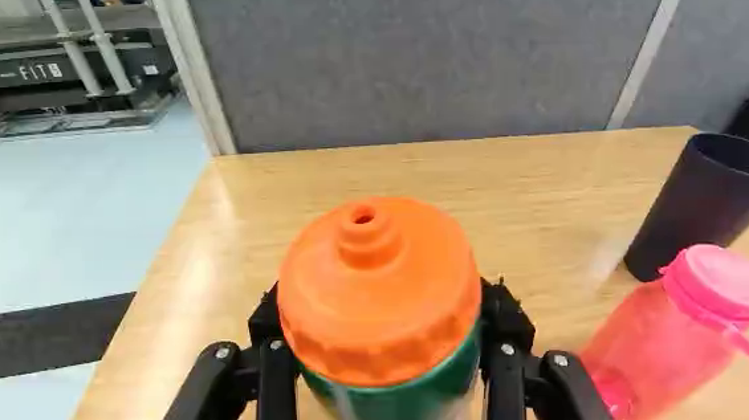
The real-world width of the orange lid is close to 0.06 m.
The distance between the lens and the pink bottle is 0.19 m.
Depth comparison of the orange lid and the black cup: the farther is the black cup.
The direct distance between the pink bottle at x=675, y=333 and the black cup at x=725, y=178 works out to 0.18 m.
